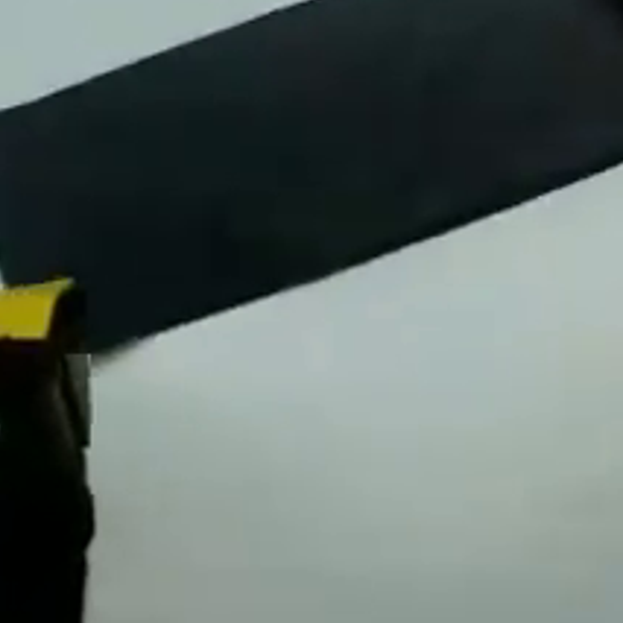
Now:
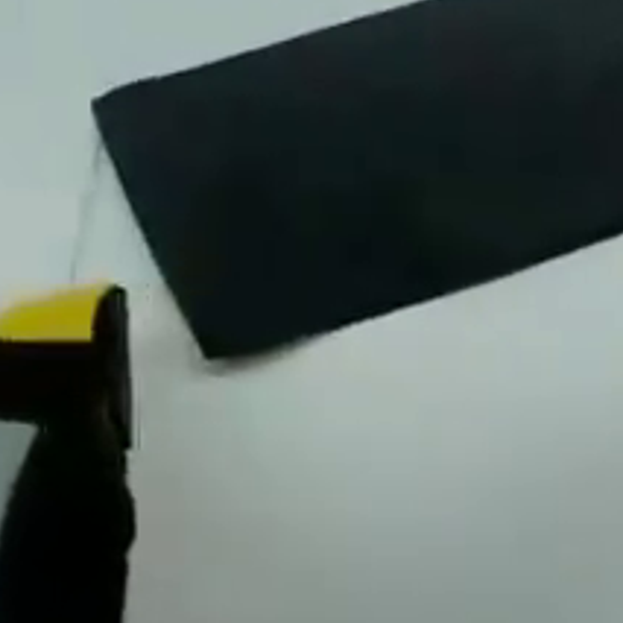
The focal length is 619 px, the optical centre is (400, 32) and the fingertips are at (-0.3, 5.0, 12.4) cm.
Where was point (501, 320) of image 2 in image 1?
[345, 314]
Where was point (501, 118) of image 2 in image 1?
[333, 124]
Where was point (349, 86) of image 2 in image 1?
[189, 103]
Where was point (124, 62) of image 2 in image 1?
out of view
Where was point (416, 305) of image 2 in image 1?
[249, 303]
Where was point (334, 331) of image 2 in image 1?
[166, 332]
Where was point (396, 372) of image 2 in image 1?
[229, 367]
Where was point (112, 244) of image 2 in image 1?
out of view
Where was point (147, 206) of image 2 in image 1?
[0, 234]
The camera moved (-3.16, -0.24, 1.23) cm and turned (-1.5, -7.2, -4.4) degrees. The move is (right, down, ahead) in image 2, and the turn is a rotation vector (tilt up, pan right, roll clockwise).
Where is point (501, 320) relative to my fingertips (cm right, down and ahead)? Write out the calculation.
Same point in image 1: (345, 314)
Lens distortion: too large to triangulate
Depth by eye ≈ 14.6 cm
Right of the camera ≈ 2.6 cm
Down from the camera ≈ 7.4 cm
Offset = (right, down, depth) - fingertips = (2.6, 7.4, 14.6) - (-0.3, 5.0, 12.4) = (2.9, 2.4, 2.2) cm
Between the fingers? no
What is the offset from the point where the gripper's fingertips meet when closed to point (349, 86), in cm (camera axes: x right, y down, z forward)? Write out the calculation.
Same point in image 1: (189, 103)
Lens distortion: too large to triangulate
Depth by eye ≈ 19.3 cm
Right of the camera = (x - centre x) × depth / focal length = (349 - 400) × 19.3 / 619 = -1.6 cm
Down from the camera = (y - centre y) × depth / focal length = (86 - 32) × 19.3 / 619 = 1.7 cm
Offset = (right, down, depth) - fingertips = (-1.6, 1.7, 19.3) - (-0.3, 5.0, 12.4) = (-1.3, -3.3, 6.9) cm
Between the fingers? no
